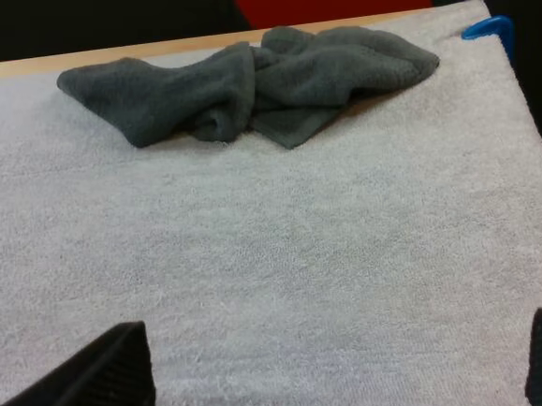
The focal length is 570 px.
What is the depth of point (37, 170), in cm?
55.5
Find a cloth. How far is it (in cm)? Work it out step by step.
Pixel: (309, 75)
Opposite edges: (111, 122), (436, 57)
Apparent size = √((436 - 111)² + (122 - 57)²) = 331 px
Physical size ≈ 33.1 cm
Distance from the camera = focal length × physical size / apparent size = 570 × 33.1 / 331 = 57.0 cm
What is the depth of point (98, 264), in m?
0.46
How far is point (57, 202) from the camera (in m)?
0.52
